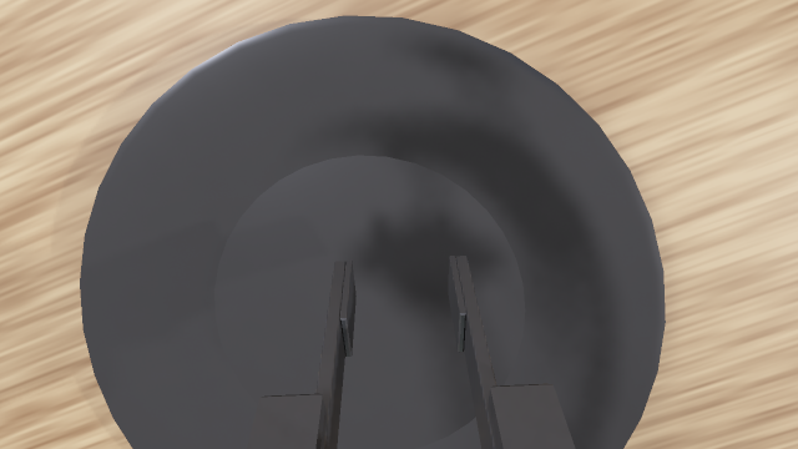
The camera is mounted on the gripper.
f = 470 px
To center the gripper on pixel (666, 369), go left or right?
right
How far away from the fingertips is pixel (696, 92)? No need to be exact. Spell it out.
fourteen centimetres
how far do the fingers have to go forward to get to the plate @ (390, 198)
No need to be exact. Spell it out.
five centimetres
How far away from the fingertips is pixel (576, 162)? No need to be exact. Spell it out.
eight centimetres
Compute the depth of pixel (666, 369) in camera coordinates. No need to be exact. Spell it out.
twenty centimetres
